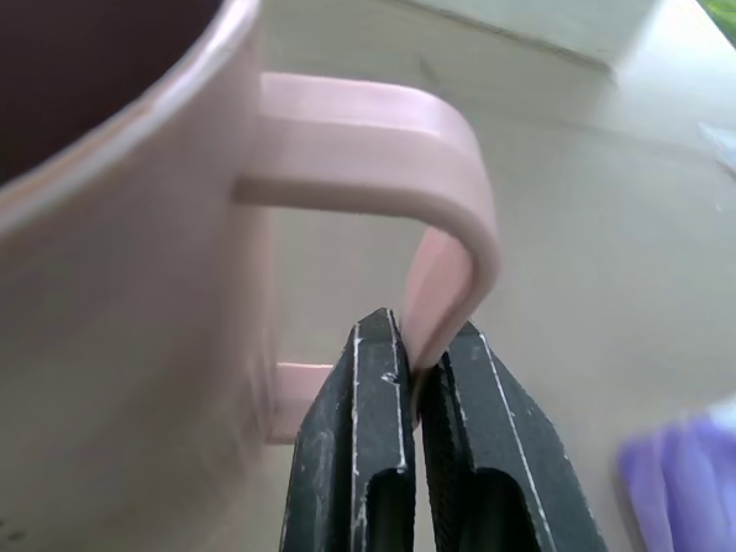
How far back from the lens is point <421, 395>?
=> around 7.9 centimeters
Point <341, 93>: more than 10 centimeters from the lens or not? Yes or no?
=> no
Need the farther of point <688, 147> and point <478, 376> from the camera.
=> point <688, 147>
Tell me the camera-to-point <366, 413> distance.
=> around 6.4 centimeters
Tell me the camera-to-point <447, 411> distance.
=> around 6.7 centimeters
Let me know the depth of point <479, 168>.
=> around 6.2 centimeters
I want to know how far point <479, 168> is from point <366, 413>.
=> around 3.5 centimeters
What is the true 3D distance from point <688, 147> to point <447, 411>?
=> around 31.3 centimeters
